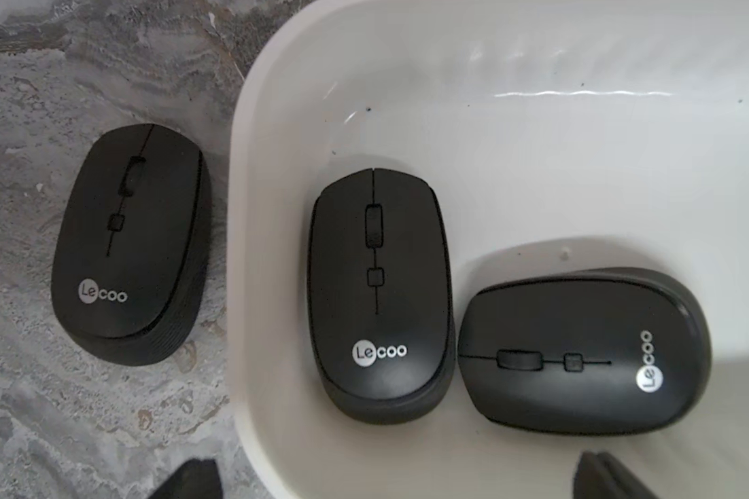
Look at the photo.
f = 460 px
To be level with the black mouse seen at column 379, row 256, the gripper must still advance nine centimetres.
